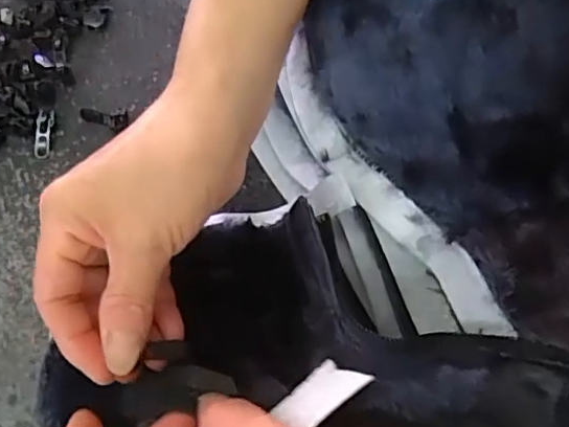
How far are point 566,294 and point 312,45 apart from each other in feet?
0.49

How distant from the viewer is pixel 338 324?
225 millimetres

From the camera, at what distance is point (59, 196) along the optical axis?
0.23 metres

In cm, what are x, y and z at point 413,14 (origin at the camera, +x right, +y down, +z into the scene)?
(5.8, -9.0, 27.4)

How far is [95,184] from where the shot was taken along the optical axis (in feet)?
0.75

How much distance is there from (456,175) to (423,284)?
1.86 inches

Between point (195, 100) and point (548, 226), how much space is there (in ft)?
0.46

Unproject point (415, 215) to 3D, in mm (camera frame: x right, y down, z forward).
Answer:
(51, 0, 246)

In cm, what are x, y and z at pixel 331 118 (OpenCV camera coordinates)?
(2.1, -4.4, 27.7)

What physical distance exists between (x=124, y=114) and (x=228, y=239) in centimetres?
9.6

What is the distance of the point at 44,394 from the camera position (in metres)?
0.26

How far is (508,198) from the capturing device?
0.24m

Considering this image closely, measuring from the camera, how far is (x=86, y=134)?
322 millimetres

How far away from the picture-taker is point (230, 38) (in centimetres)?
23.8

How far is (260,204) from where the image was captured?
30.6 centimetres

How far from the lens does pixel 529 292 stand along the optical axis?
0.763 feet

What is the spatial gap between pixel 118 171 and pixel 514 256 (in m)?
0.15

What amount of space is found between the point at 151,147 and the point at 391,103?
110 mm
